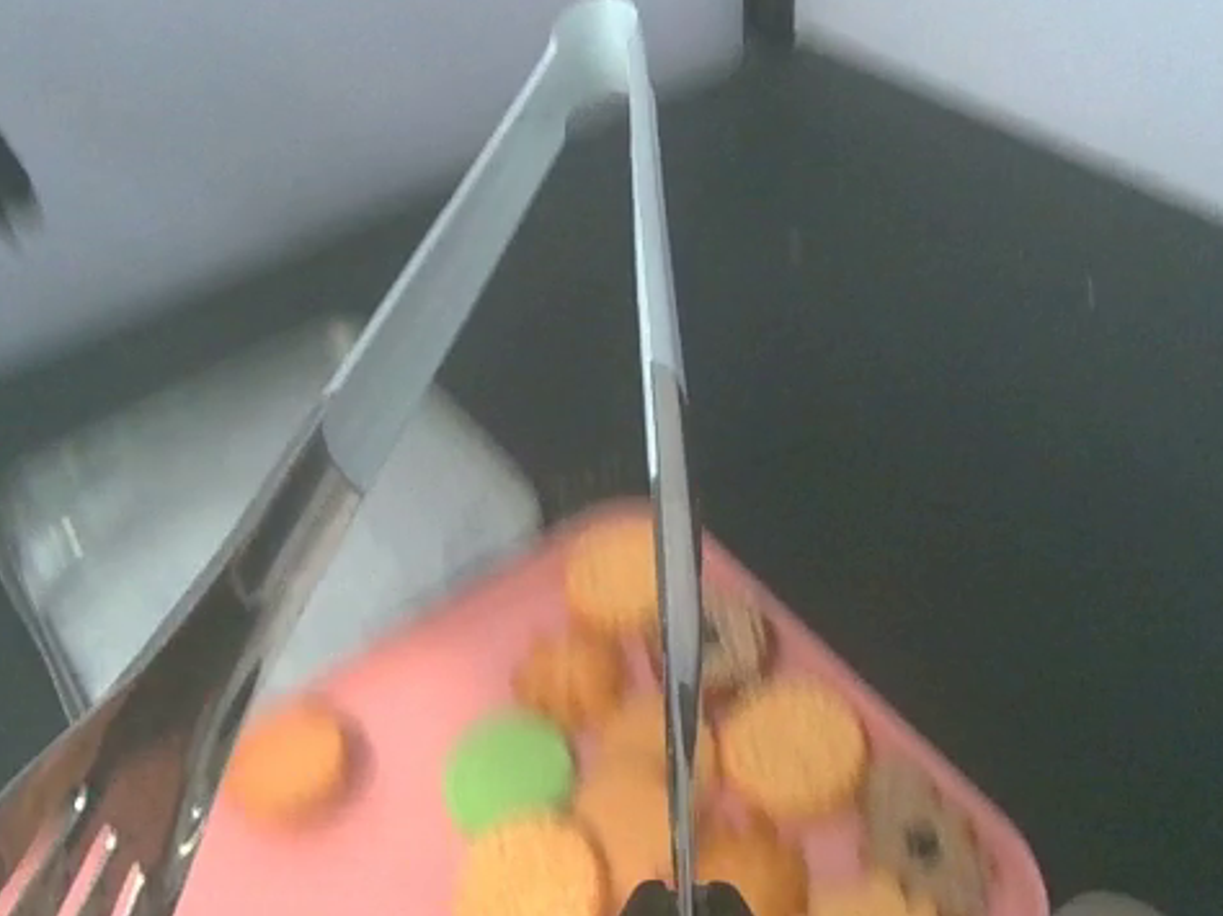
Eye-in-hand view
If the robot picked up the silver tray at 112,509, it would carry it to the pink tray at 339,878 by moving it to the right in the frame.
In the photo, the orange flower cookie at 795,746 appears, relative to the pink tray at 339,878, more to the right.
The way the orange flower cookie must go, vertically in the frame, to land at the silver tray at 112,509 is up.
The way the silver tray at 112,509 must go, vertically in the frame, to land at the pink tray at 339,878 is down.
